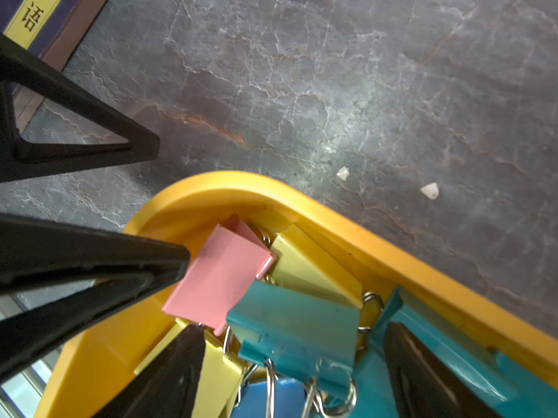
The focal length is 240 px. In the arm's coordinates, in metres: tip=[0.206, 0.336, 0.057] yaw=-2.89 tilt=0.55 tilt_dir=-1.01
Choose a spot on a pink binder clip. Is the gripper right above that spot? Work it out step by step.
Pink binder clip: at (233, 260)
Spot straight below the gripper: (306, 301)
Gap right in the picture: about -0.028 m
Gap up in the picture: about 0.029 m
Picture right, in the arm's axes = (cos(yaw), sin(yaw)) = (cos(-2.89), sin(-2.89)) = (-0.969, -0.249)
Picture up, in the arm's axes = (-sin(yaw), cos(yaw)) = (0.249, -0.969)
Move = gap right * picture right + gap up * picture up = -0.028 * (-0.969, -0.249) + 0.029 * (0.249, -0.969) = (0.034, -0.021) m
Target = tip + move = (0.206, 0.336) + (0.034, -0.021) = (0.240, 0.315) m
Length of the move = sqrt(0.034^2 + (-0.021)^2) = 0.040 m
Lined up (within 0.02 m)? 0.040 >= 0.02, so no
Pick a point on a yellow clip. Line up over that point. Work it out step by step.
Yellow clip: at (307, 272)
Spot straight below the gripper: (306, 301)
Gap right in the picture: about 0.005 m
Gap up in the picture: about 0.023 m
Picture right, in the arm's axes = (cos(yaw), sin(yaw)) = (cos(-2.89), sin(-2.89)) = (-0.969, -0.249)
Picture up, in the arm's axes = (-sin(yaw), cos(yaw)) = (0.249, -0.969)
Move = gap right * picture right + gap up * picture up = 0.005 * (-0.969, -0.249) + 0.023 * (0.249, -0.969) = (0.001, -0.024) m
Target = tip + move = (0.206, 0.336) + (0.001, -0.024) = (0.207, 0.312) m
Length of the move = sqrt(0.001^2 + (-0.024)^2) = 0.024 m
Lined up to begin with (within 0.02 m)? 0.024 >= 0.02, so no
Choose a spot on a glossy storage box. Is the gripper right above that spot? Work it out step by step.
Glossy storage box: at (100, 357)
Spot straight below the gripper: (306, 301)
Gap right in the picture: about -0.077 m
Gap up in the picture: about -0.008 m
Picture right, in the arm's axes = (cos(yaw), sin(yaw)) = (cos(-2.89), sin(-2.89)) = (-0.969, -0.249)
Picture up, in the arm's axes = (-sin(yaw), cos(yaw)) = (0.249, -0.969)
Move = gap right * picture right + gap up * picture up = -0.077 * (-0.969, -0.249) + (-0.008) * (0.249, -0.969) = (0.073, 0.027) m
Target = tip + move = (0.206, 0.336) + (0.073, 0.027) = (0.279, 0.363) m
Length of the move = sqrt(0.073^2 + 0.027^2) = 0.078 m
Lined up (within 0.02 m)? 0.078 >= 0.02, so no
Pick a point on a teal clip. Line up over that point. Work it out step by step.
Teal clip: at (514, 392)
Spot straight below the gripper: (306, 301)
Gap right in the picture: about 0.088 m
Gap up in the picture: about -0.019 m
Picture right, in the arm's axes = (cos(yaw), sin(yaw)) = (cos(-2.89), sin(-2.89)) = (-0.969, -0.249)
Picture up, in the arm's axes = (-sin(yaw), cos(yaw)) = (0.249, -0.969)
Move = gap right * picture right + gap up * picture up = 0.088 * (-0.969, -0.249) + (-0.019) * (0.249, -0.969) = (-0.090, -0.004) m
Target = tip + move = (0.206, 0.336) + (-0.090, -0.004) = (0.116, 0.332) m
Length of the move = sqrt((-0.090)^2 + (-0.004)^2) = 0.090 m
Lined up to begin with (within 0.02 m)? 0.090 >= 0.02, so no
